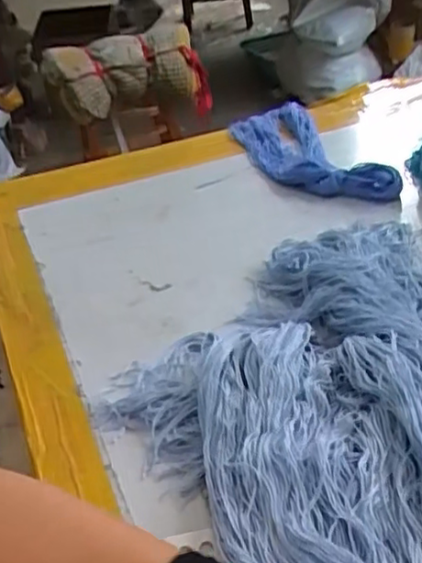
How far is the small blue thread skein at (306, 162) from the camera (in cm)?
79.5
